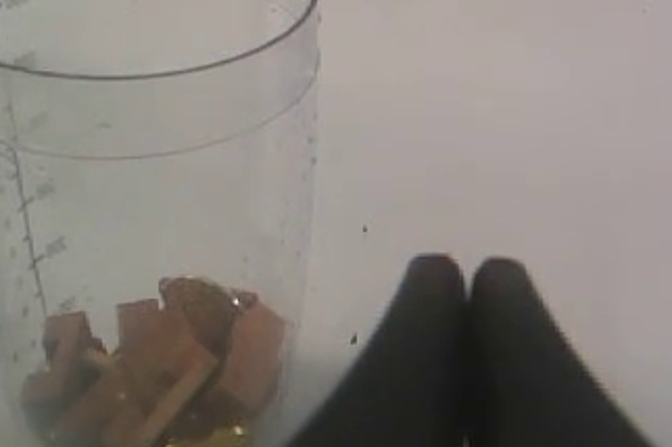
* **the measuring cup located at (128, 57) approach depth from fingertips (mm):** 151
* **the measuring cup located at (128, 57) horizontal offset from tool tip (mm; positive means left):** 84
